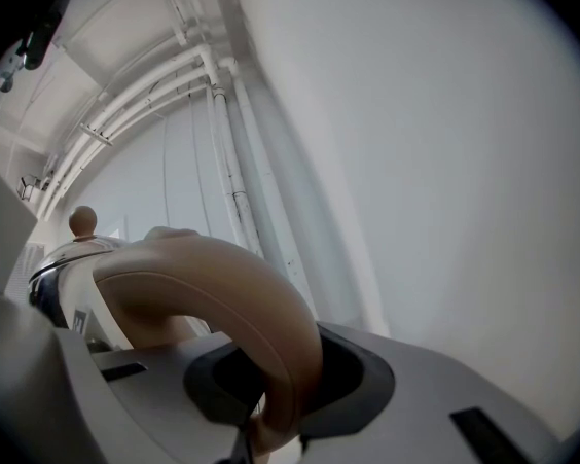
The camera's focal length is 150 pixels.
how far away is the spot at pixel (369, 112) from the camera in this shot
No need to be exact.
29cm
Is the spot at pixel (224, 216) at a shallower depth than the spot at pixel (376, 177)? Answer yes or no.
no
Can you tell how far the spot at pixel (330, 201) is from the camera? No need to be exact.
73cm
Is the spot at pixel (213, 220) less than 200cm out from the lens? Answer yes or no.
yes
